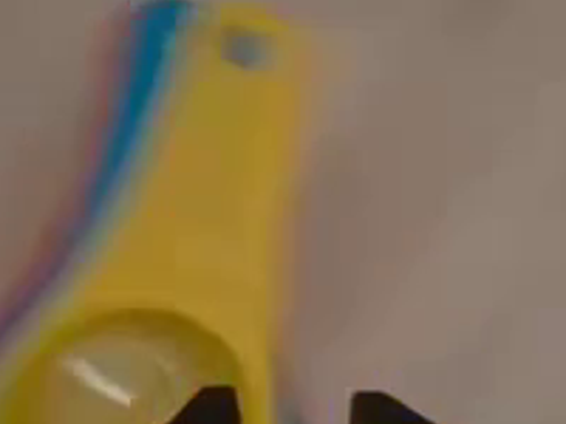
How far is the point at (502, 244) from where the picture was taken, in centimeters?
28.6 cm
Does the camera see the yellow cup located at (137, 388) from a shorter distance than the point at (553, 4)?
yes
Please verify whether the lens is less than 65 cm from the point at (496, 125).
yes
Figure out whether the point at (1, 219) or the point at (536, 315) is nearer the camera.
the point at (1, 219)
